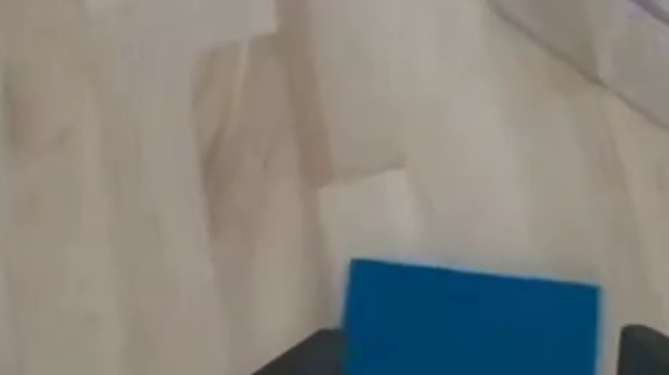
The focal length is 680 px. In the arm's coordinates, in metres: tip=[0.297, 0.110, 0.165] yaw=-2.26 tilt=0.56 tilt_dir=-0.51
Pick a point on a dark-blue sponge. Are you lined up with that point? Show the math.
Dark-blue sponge: pixel (472, 351)
Going straight down, the gripper lands at: (496, 366)
Gap right in the picture ≈ -0.010 m
Gap up in the picture ≈ 0.006 m
Picture right, in the arm's axes = (cos(yaw), sin(yaw)) = (cos(-2.26), sin(-2.26)) = (-0.636, -0.772)
Picture up, in the arm's axes = (-sin(yaw), cos(yaw)) = (0.772, -0.636)
Move = gap right × picture right + gap up × picture up = -0.010 × (-0.636, -0.772) + 0.006 × (0.772, -0.636) = (0.011, 0.004) m
Target = tip + move = (0.297, 0.110) + (0.011, 0.004) = (0.308, 0.114) m
Distance to move = √(0.011² + 0.004²) = 0.012 m
Lined up (within 0.02 m)? 0.012 < 0.02, so yes
